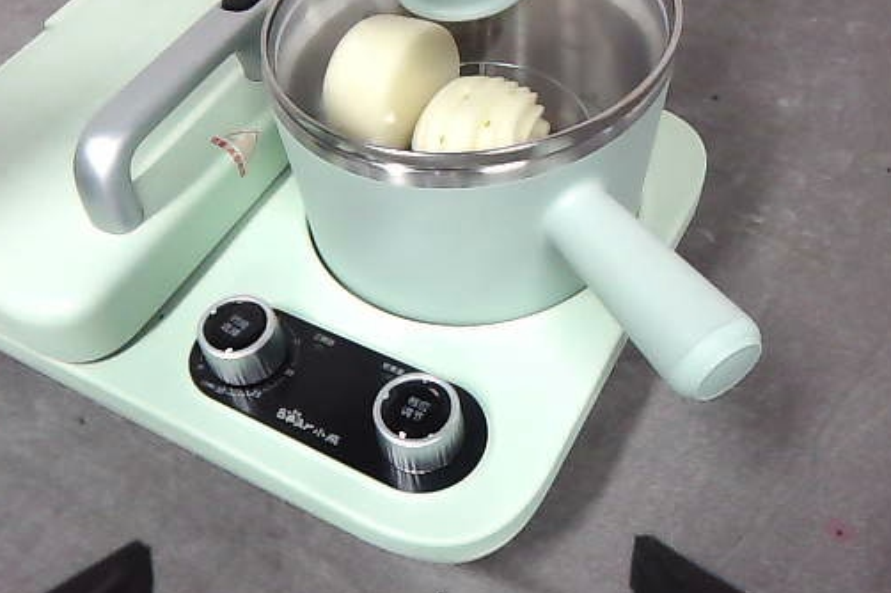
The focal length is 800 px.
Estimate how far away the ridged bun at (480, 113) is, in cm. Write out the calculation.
Actual span ≈ 4.8 cm
Opposite edges: (421, 113), (544, 113)
Span in the image = 544 − 421 = 123 px
Depth = focal length × actual span / span in the image = 800 × 4.8 / 123 = 31.2 cm
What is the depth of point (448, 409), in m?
0.29
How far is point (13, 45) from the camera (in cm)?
59.2
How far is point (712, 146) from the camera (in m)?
0.45
